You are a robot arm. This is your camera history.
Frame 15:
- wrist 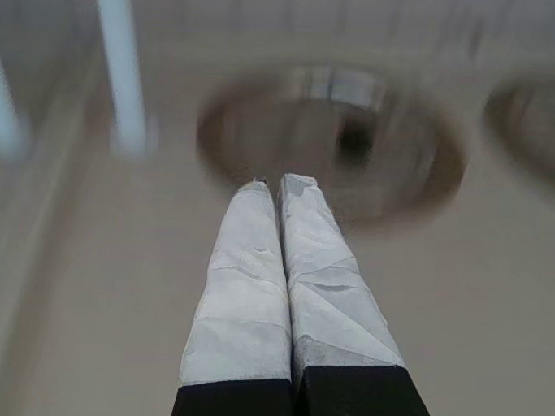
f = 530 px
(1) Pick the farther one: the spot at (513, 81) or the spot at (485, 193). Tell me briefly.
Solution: The spot at (513, 81).
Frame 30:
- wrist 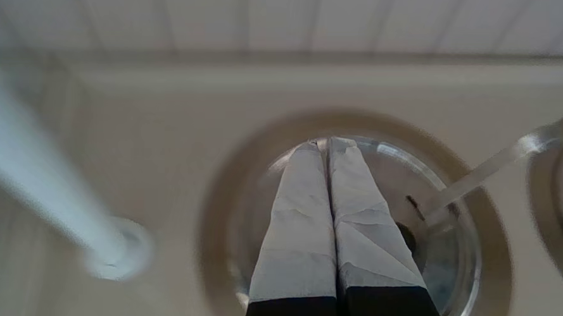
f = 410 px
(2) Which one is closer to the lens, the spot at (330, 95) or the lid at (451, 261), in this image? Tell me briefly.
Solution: The lid at (451, 261), it seems.
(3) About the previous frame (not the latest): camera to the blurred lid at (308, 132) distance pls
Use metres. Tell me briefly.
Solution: I'd say 0.648 meters.
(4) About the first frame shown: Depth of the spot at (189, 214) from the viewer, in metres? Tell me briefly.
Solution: Looks like 0.524 meters.
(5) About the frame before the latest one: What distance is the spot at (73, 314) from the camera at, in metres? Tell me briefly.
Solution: Its depth is about 0.428 meters.
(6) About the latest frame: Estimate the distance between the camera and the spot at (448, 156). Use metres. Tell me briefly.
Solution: Its depth is about 0.471 meters.
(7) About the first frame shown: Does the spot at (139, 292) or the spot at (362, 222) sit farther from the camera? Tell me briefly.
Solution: The more distant is the spot at (362, 222).
